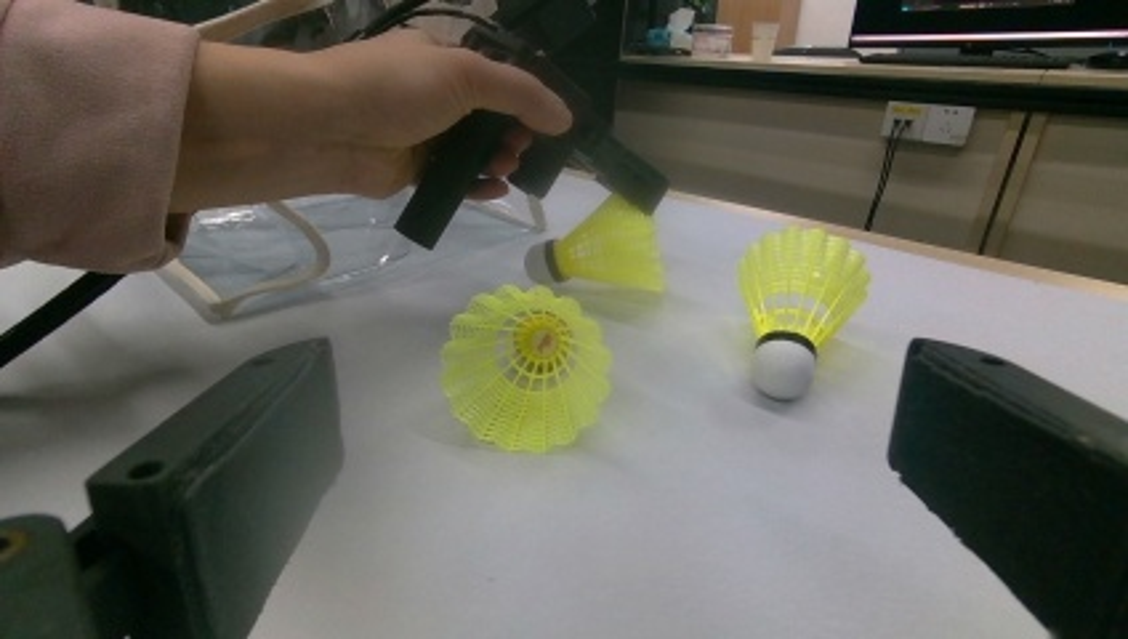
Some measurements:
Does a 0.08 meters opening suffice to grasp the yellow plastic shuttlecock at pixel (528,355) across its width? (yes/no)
yes

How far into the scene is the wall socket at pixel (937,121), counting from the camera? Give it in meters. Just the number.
1.342

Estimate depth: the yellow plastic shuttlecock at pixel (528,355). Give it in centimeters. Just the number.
26.0

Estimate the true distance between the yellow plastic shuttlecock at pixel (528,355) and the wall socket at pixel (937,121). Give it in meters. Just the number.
1.486

